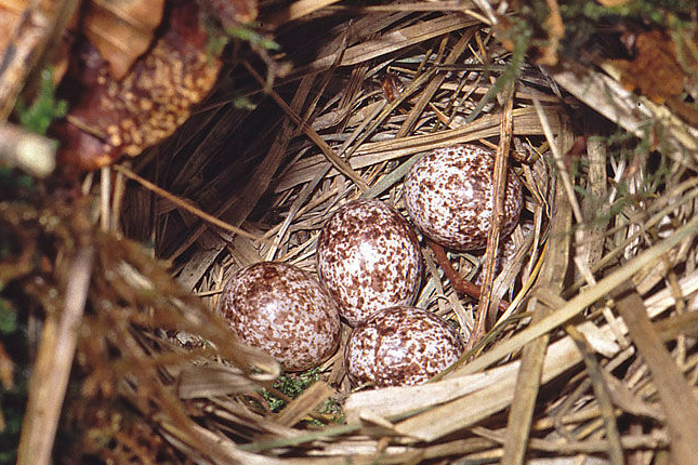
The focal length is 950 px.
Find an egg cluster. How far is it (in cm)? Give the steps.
Position in the image: (373, 276)
Opposite edges: (272, 354), (512, 172)
Size in pixels = √((512 − 272)² + (354 − 172)²) = 301 px
Real size ≈ 4.2 cm
Distance = focal length × real size ÷ size in pixels = 950 × 4.2 ÷ 301 = 13.3 cm
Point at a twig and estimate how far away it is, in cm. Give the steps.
Position in the image: (458, 277)
Opposite edges: (426, 242), (505, 310)
Size in pixels = √((505 − 426)² + (310 − 242)²) = 104 px
Real size ≈ 1.5 cm
Distance = focal length × real size ÷ size in pixels = 950 × 1.5 ÷ 104 = 13.7 cm
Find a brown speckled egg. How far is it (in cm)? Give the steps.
Position in the image: (368, 258)
Opposite edges: (364, 200), (371, 313)
Size in pixels = √((371 − 364)² + (313 − 200)²) = 113 px
Real size ≈ 1.6 cm
Distance = focal length × real size ÷ size in pixels = 950 × 1.6 ÷ 113 = 13.5 cm
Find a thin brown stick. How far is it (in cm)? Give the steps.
Position in the image: (495, 221)
Opposite edges: (477, 344), (514, 82)
Size in pixels = √((514 − 477)² + (344 − 82)²) = 265 px
Real size ≈ 3.6 cm
Distance = focal length × real size ÷ size in pixels = 950 × 3.6 ÷ 265 = 12.9 cm
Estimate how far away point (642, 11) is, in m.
0.093
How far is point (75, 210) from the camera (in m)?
0.087
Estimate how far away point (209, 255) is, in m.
0.137
